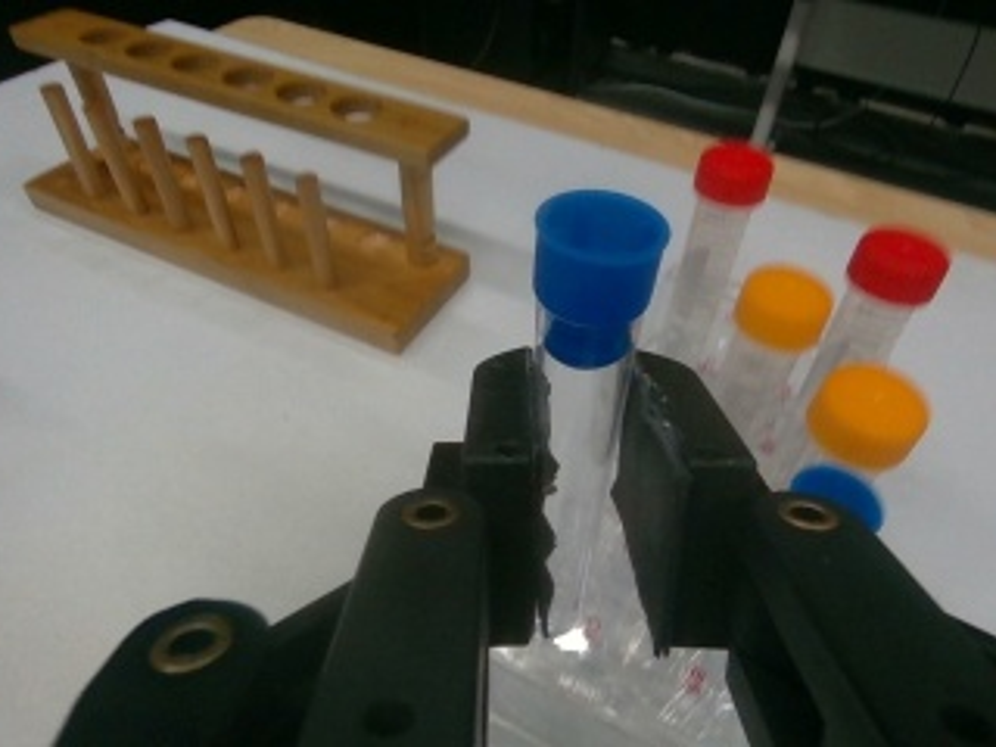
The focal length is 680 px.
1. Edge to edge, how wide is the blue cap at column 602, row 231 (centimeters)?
Somewhere near 1 cm.
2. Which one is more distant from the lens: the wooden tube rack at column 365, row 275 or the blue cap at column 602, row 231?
I think the wooden tube rack.
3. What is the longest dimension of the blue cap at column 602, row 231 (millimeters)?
It comes to about 19 mm.
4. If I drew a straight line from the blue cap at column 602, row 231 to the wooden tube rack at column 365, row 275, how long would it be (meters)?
Approximately 0.27 m.
